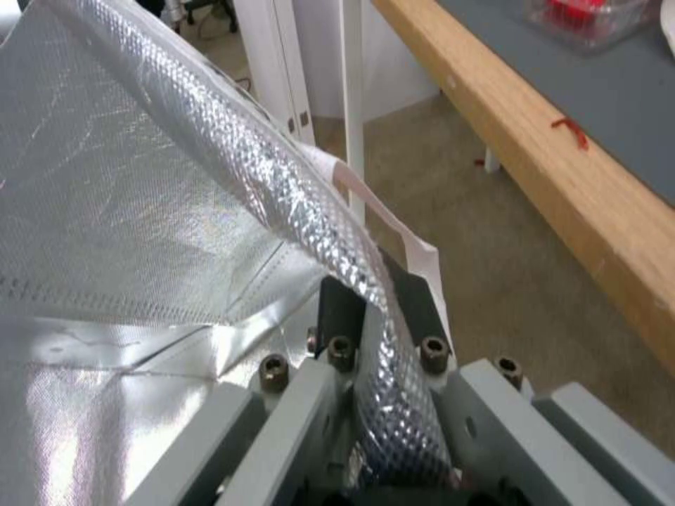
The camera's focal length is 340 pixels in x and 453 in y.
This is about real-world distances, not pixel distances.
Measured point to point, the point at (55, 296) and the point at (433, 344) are 8 in apart.
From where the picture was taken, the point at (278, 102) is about 50 in away.
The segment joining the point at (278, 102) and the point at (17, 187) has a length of 46 in.
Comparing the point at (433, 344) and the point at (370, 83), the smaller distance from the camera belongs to the point at (433, 344).
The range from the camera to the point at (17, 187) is 7 in.
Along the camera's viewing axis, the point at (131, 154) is 7 in out.
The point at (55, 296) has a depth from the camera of 7 in.
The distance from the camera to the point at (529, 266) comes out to 40 in.
